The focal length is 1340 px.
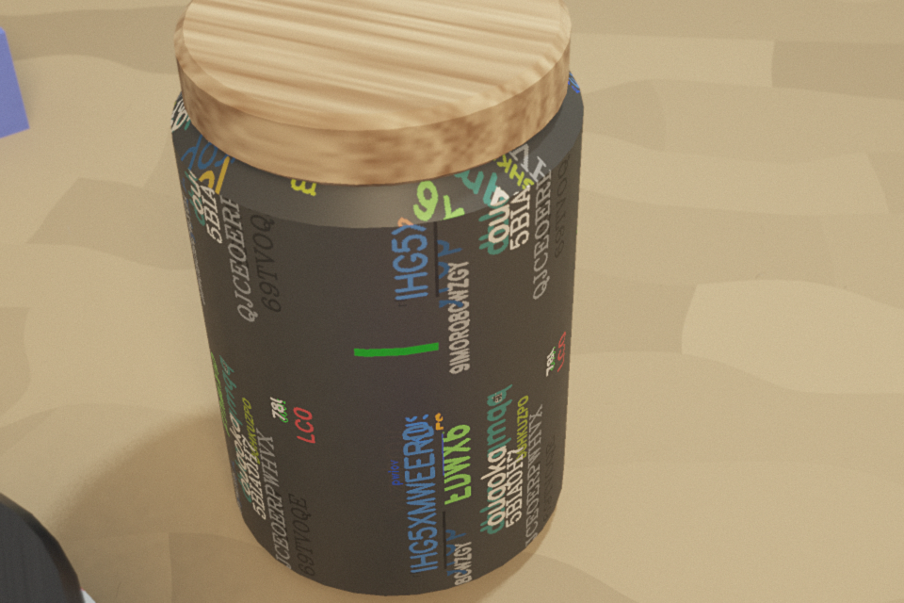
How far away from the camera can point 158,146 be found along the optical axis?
0.453 metres

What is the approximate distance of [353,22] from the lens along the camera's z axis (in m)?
0.250

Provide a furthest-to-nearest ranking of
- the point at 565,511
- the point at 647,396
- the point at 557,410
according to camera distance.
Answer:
the point at 647,396 > the point at 565,511 > the point at 557,410

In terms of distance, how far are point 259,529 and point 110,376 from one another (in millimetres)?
82

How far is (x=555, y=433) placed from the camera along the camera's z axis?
0.300 meters

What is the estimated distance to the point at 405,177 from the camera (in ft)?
0.760

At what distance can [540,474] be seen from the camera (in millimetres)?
299

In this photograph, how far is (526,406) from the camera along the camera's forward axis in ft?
0.917

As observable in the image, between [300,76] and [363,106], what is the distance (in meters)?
0.015

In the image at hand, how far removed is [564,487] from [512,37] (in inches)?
5.12

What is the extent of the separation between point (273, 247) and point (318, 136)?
0.026m

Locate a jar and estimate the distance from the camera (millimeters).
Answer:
[385,273], 241 millimeters

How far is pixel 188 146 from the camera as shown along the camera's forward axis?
251 mm

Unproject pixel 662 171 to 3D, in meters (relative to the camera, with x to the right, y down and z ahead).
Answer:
(0.069, -0.043, 0.437)

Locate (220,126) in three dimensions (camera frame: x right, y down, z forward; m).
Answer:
(-0.041, -0.031, 0.237)

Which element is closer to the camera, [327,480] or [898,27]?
[327,480]

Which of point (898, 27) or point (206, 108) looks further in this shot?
point (898, 27)

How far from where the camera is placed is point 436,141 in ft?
0.750
